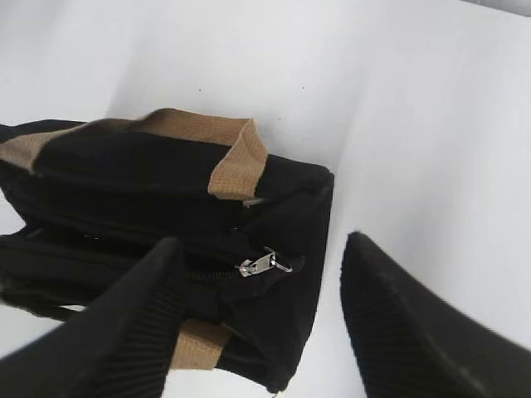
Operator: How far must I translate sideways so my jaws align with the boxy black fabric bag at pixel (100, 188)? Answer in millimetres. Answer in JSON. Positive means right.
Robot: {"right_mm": -88}
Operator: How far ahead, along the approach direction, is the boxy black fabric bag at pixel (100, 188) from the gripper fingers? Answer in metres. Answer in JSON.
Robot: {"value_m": 0.107}
